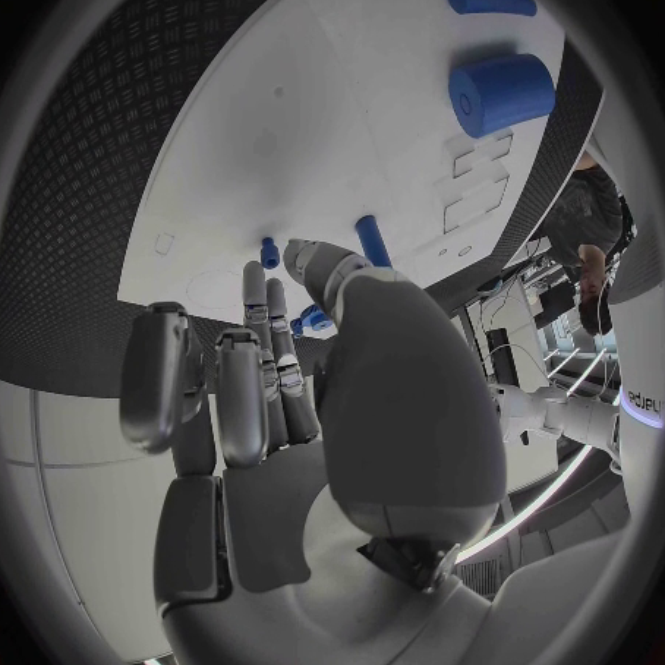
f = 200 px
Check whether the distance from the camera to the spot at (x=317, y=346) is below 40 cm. No
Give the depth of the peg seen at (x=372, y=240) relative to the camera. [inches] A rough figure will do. 5 in
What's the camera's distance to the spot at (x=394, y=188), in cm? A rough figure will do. 13 cm
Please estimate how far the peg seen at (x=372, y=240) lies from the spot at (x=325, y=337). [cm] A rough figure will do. 32 cm
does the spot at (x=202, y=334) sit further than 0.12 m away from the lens Yes
